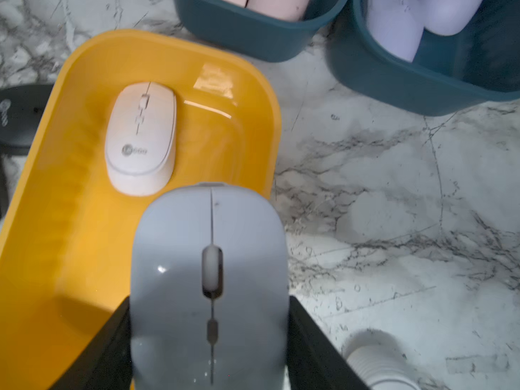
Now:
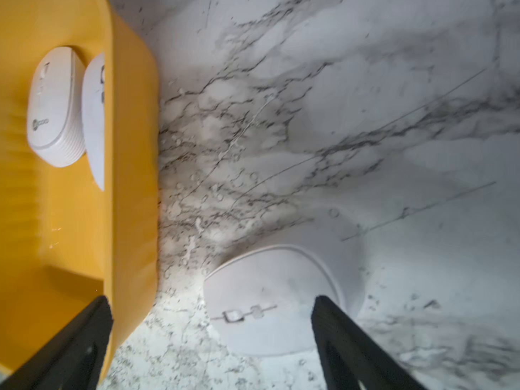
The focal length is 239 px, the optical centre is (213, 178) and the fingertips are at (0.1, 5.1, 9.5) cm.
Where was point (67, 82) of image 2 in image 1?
[170, 124]
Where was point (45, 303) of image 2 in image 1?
[50, 337]
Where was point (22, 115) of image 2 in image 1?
[97, 131]
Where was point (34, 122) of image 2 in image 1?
[126, 147]
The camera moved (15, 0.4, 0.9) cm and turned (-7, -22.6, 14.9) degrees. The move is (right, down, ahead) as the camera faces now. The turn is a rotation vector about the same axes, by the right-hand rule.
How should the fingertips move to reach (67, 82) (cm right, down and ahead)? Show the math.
Same point in image 1: (170, 124)
Lens distortion: small
With the camera's turn undone = (170, 124) rotated by (7, 22.6, -14.9) degrees = (248, 93)
Shift in x = 248 - 67 = 181 px
Pixels from centre = 248 - 213 = 35 px
Depth = (focal length * move right - pixels from centre * move ahead) / shift = (239 * 15 - 35 * 0.9) / 181 = (3585 - 31.5) / 181 = 3553.5 / 181 = 19.6 cm
Right of the camera: about -12.0 cm
Down from the camera: about -7.3 cm
Offset = (right, down, depth) - fingertips = (-12.0, -7.3, 19.6) - (0.1, 5.1, 9.5) = (-12.1, -12.4, 10.1) cm
Between the fingers? no
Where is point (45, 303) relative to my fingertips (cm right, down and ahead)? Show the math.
Same point in image 1: (50, 337)
Lens distortion: small
With the camera's turn undone = (50, 337) rotated by (7, 22.6, -14.9) degrees = (201, 299)
Shift in x = 201 - 45 = 156 px
Pixels from centre = 201 - 213 = -12 px
Depth = (focal length * move right - pixels from centre * move ahead) / shift = (239 * 15 - (-12) * 0.9) / 156 = (3585 - (-10.8)) / 156 = 3595.8 / 156 = 23.1 cm
Right of the camera: about -16.4 cm
Down from the camera: about 11.2 cm
Offset = (right, down, depth) - fingertips = (-16.4, 11.2, 23.1) - (0.1, 5.1, 9.5) = (-16.5, 6.1, 13.6) cm
Between the fingers? no
